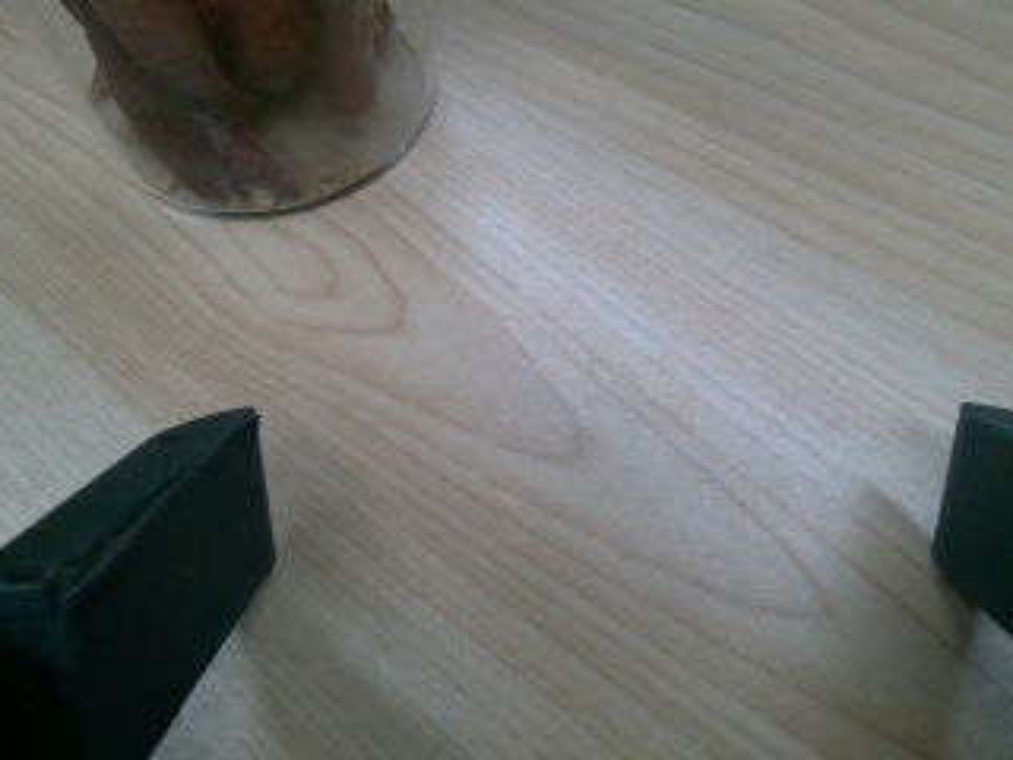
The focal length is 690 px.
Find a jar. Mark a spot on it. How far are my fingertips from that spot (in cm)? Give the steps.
Where the fingertips would meet: at (588, 419), depth ≈ 11.2 cm
Jar: at (257, 99), depth ≈ 10.6 cm
Forward = object depth − fingertip depth = 10.6 − 11.2 = -0.6 cm
Right of the fingertips ≈ -5.2 cm
Down from the fingertips ≈ -5.0 cm
Straight-line distance = √(forward² + right² + down²) = √((-0.6)² + (-5.2)² + (-5.0)²) = 7.2 cm
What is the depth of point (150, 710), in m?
0.060
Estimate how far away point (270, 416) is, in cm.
10.5
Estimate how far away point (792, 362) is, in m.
0.108
